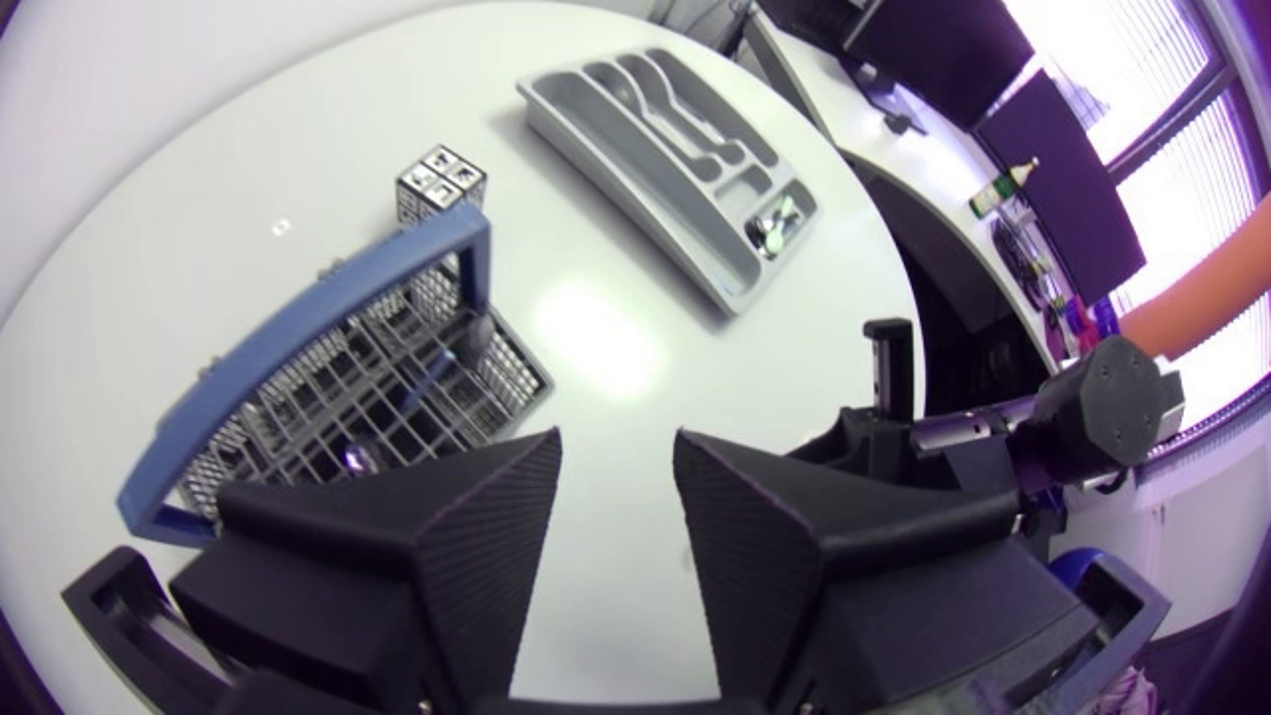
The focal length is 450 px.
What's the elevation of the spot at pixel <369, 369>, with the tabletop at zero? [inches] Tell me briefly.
It's 4.7 inches up.

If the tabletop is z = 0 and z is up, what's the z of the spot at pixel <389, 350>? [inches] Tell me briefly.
Its height is 4.8 inches.

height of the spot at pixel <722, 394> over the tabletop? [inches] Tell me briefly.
Its height is 0.0 inches.

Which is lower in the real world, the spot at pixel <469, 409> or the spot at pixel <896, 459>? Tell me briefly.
The spot at pixel <469, 409> is lower.

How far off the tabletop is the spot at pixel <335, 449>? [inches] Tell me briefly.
It's 4.6 inches up.

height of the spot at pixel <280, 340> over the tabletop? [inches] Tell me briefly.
Its height is 8.6 inches.

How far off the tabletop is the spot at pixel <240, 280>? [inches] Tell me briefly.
It's 0.0 inches up.

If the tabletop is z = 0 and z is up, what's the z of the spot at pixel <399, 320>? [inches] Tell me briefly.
It's 4.7 inches up.

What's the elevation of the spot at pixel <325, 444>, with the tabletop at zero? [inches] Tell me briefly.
It's 4.7 inches up.

